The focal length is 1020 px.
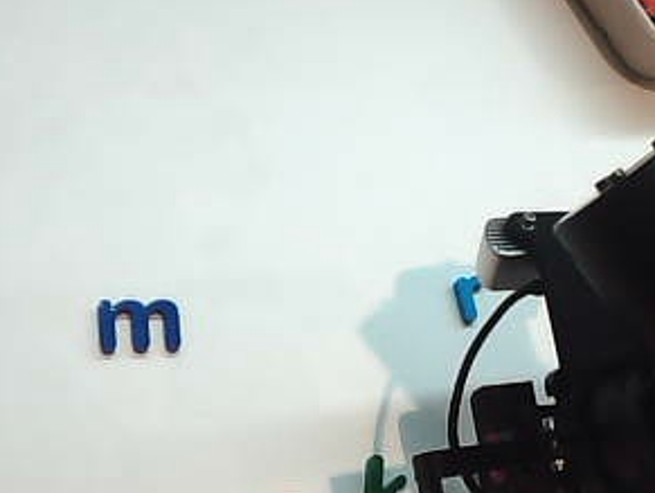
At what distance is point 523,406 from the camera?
1.285 feet

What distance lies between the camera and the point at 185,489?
17.42 inches

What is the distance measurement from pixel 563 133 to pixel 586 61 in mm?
56

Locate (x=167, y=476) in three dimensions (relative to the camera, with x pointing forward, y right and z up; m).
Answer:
(0.443, -0.067, -0.098)

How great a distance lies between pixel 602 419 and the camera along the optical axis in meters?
0.355

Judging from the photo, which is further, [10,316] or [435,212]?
[435,212]

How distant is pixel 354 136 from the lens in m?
0.539

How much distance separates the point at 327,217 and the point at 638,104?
21.7cm

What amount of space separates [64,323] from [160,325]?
0.039 metres

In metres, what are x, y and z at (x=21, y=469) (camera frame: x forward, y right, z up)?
(0.430, -0.122, -0.091)

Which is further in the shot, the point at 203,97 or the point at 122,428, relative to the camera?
the point at 203,97

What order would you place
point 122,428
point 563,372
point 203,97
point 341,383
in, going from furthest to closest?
point 203,97, point 341,383, point 122,428, point 563,372

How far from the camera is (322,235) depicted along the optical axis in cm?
51.0

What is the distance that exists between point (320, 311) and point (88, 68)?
15.7 centimetres

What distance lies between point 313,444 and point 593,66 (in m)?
0.292

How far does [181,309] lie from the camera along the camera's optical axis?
18.72 inches

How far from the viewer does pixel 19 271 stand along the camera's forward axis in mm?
464

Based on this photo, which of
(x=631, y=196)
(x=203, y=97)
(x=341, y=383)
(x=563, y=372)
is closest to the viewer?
(x=631, y=196)

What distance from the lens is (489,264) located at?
42.3 centimetres

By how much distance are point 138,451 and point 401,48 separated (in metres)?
0.261

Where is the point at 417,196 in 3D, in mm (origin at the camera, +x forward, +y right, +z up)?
(534, 47, 26)

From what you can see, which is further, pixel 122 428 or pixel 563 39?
pixel 563 39

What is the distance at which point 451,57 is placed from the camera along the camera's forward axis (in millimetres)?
576
